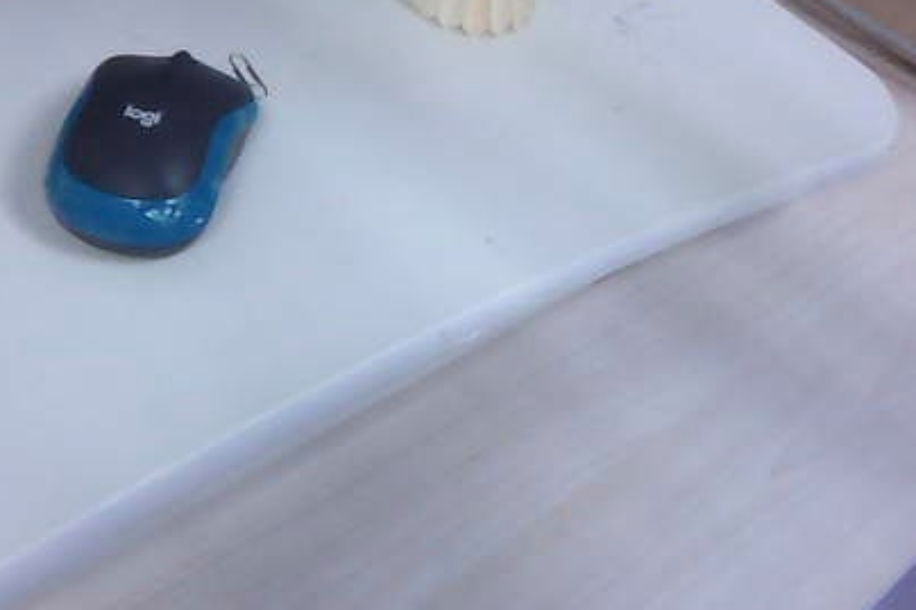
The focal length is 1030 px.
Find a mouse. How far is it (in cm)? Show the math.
Pixel: (155, 130)
Endpoints: (67, 115), (220, 184)
Size in pixels = sqrt((220 - 67)^2 + (184 - 115)^2) = 168 px
Actual size ≈ 5.4 cm
Distance from the camera = focal length * actual size / size in pixels = 1030 * 5.4 / 168 = 33.1 cm
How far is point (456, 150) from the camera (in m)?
0.412
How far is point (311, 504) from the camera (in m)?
0.361
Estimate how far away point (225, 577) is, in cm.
33.8
